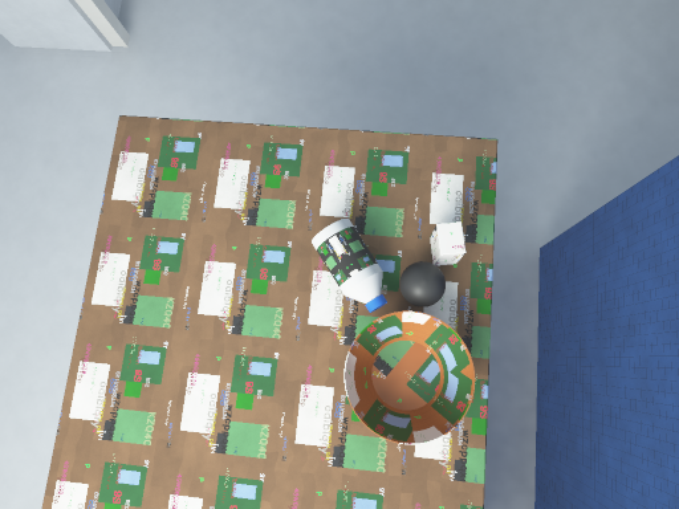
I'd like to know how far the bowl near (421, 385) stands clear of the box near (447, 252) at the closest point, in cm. 8 centimetres.
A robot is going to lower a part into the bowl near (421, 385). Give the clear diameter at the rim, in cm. 17 centimetres.
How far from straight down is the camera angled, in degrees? 12°.
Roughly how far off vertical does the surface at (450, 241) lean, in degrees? 90°.
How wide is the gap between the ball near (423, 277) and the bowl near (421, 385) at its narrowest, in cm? 2 centimetres.
